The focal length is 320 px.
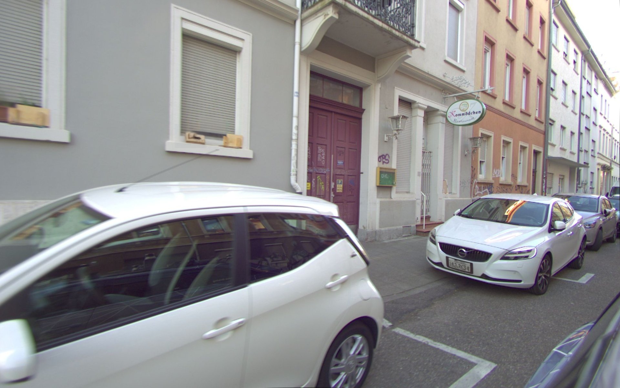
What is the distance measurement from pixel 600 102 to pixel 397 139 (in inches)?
1188

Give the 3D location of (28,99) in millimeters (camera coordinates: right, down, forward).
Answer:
(-3373, -1064, 3905)

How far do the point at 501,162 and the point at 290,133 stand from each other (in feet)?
36.2

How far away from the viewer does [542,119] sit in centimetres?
1676

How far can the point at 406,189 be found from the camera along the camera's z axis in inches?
366

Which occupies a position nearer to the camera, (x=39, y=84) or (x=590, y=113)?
(x=39, y=84)

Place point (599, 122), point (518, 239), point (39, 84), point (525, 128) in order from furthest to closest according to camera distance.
point (599, 122)
point (525, 128)
point (518, 239)
point (39, 84)

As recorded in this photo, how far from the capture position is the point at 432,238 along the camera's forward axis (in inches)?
226

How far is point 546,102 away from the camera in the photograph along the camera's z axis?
17.2 metres

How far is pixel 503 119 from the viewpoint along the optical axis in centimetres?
1332

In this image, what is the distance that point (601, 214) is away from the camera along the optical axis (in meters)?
8.70

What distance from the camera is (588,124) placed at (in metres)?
24.7

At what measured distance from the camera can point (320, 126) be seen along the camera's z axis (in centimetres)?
725

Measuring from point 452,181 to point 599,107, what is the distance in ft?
89.9

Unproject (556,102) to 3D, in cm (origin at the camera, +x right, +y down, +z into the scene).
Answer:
(1453, -492, 1859)

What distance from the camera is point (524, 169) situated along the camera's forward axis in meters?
15.9

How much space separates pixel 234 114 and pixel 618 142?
46642 millimetres

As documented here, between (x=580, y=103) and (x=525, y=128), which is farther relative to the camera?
(x=580, y=103)

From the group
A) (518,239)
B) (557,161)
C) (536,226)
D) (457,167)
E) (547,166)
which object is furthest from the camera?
(557,161)

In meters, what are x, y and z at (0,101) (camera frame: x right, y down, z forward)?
(-3.49, -0.97, 3.66)

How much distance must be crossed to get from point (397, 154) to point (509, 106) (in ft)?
28.1

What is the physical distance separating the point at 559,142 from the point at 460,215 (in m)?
18.1
